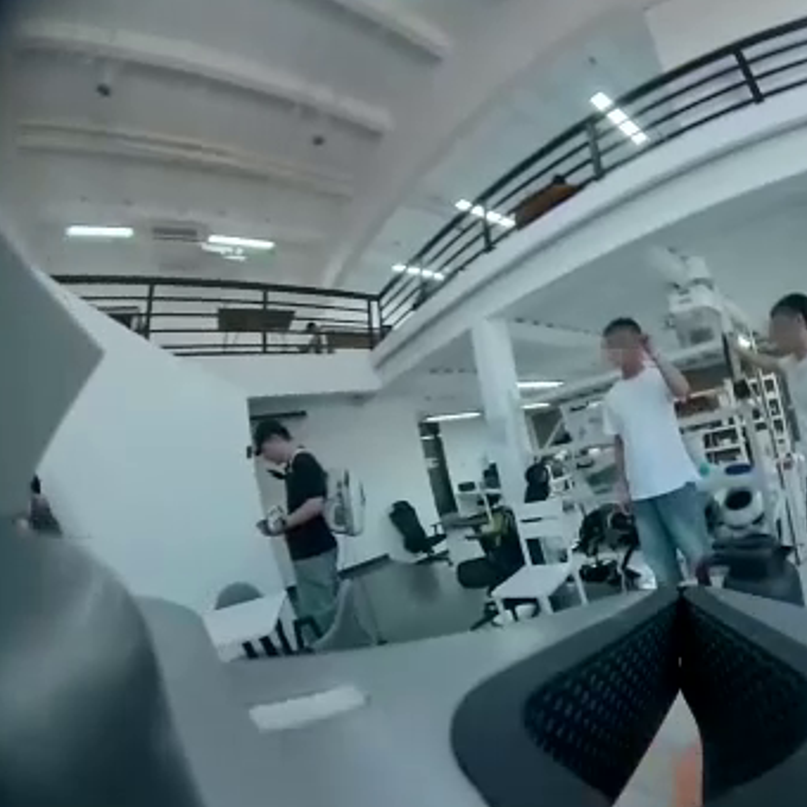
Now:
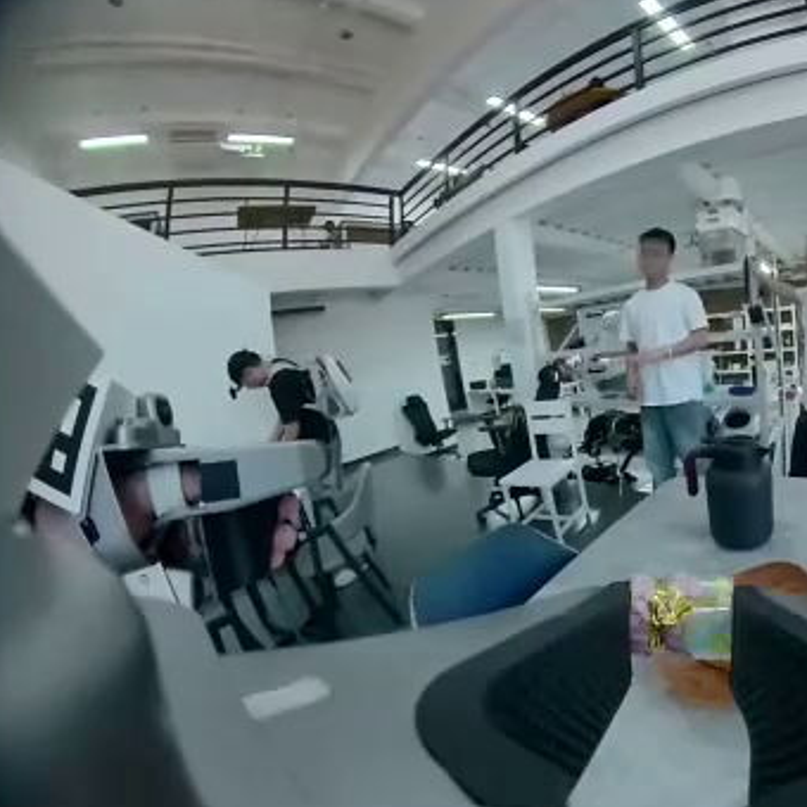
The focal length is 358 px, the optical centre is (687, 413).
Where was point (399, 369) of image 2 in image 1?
[385, 474]
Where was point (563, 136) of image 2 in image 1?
[531, 232]
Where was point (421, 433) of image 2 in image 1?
[410, 540]
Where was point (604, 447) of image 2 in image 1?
[601, 545]
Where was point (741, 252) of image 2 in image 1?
[718, 329]
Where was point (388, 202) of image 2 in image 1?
[366, 307]
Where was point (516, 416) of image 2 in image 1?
[505, 520]
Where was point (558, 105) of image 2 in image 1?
[524, 204]
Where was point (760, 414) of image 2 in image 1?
[761, 490]
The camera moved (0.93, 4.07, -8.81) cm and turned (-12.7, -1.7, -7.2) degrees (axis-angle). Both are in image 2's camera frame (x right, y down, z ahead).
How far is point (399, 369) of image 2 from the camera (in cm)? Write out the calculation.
Same point in image 1: (385, 474)
Lens distortion: too large to triangulate
Depth: about 489.8 cm
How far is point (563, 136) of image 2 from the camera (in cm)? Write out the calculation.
Same point in image 1: (531, 232)
Lens distortion: too large to triangulate
Depth: about 212.0 cm
